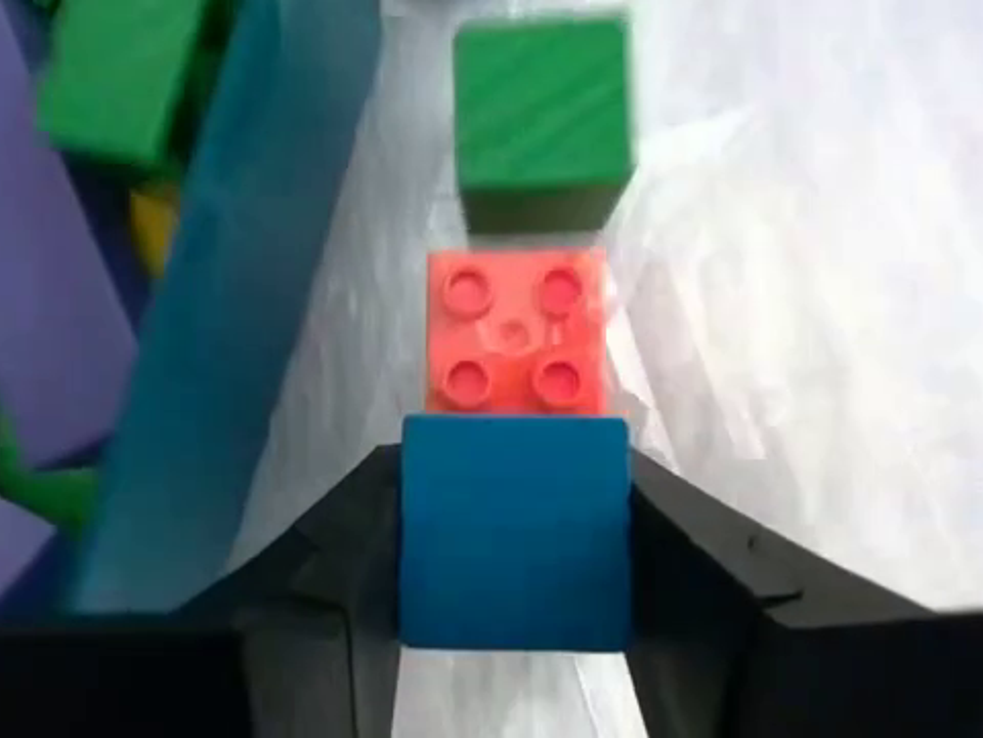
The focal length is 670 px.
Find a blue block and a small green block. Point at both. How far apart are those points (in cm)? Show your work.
Blue block: at (515, 560), depth ≈ 8.3 cm
Small green block: at (119, 72), depth ≈ 9.5 cm
Difference in the image plane ≈ 8.6 cm
Depth difference = 9.5 - 8.3 = 1.2 cm
Distance = √(difference in the image plane² + depth difference²) = √(8.6² + 1.2²) = 8.7 cm
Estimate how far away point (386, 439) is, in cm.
14.5
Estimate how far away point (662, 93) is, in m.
0.148
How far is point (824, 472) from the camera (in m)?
0.134
